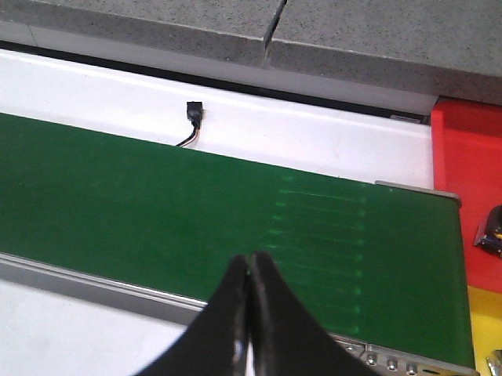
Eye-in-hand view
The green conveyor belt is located 25.1 cm from the end effector's fingertips.
